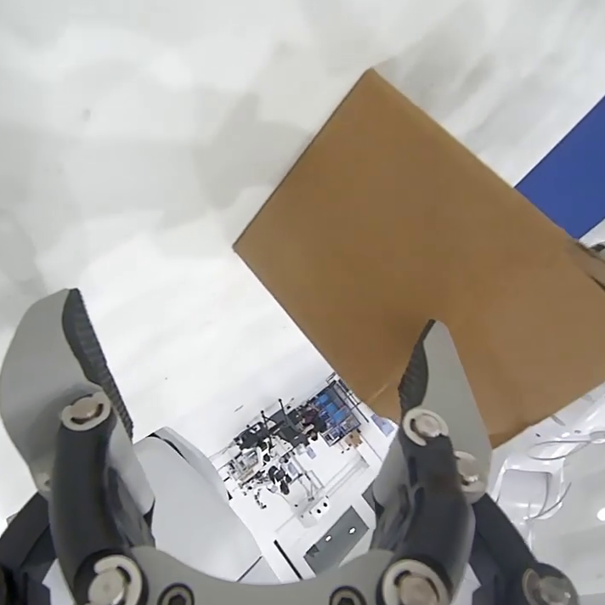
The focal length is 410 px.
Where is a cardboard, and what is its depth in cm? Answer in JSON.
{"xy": [387, 228], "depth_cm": 13.3}
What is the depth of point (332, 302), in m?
0.152
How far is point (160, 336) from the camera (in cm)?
19.4
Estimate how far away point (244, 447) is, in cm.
672.9
